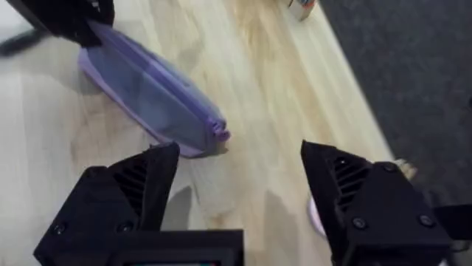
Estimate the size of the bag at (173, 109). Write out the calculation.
Actual span ≈ 18.9 cm
Edge pixels: (101, 45), (216, 148)
Apparent span = √((216 - 101)² + (148 - 45)²) = 154 px
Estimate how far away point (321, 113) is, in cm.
43.6
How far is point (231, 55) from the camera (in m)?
0.44
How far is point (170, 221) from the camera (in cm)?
33.1
